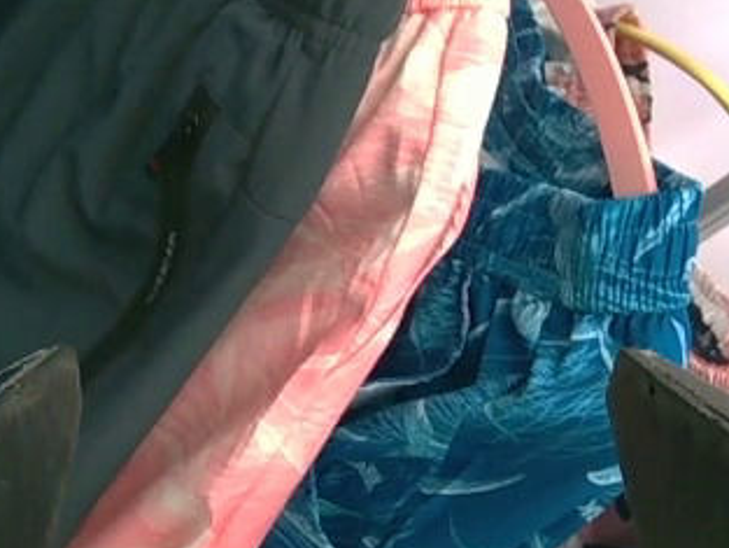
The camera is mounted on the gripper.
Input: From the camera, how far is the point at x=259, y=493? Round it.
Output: Around 33 centimeters.
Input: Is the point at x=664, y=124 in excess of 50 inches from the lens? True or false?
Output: False.
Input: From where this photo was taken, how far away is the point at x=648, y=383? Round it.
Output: 13 centimeters.
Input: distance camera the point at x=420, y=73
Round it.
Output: About 30 centimeters from the camera.
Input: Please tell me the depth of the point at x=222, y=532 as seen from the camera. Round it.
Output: It's 33 centimeters away.
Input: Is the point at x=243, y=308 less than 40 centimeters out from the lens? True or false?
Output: True.
